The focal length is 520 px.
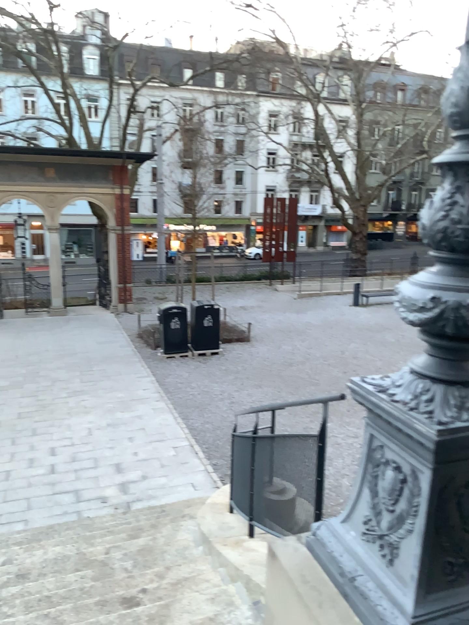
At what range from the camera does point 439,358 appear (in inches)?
66.5

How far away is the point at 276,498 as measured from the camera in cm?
319

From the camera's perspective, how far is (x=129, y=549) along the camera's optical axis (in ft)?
13.3

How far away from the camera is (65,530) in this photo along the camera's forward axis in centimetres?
495

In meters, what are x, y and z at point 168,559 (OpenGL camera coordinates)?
(-0.46, -1.80, -3.67)

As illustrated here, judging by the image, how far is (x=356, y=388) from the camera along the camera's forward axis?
1904 millimetres

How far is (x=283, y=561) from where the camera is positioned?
6.82 feet

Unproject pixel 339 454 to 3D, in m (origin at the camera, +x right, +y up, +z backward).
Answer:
(0.71, -0.99, -3.43)

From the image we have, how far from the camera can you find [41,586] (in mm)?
3340

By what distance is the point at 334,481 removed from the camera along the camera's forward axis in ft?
9.51

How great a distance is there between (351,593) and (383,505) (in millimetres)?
326

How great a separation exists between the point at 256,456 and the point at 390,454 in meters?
1.96

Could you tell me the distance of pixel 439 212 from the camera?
1.59m

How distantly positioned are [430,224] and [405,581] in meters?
1.13

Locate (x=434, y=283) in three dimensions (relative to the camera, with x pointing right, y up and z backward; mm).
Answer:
(615, 69, -1576)
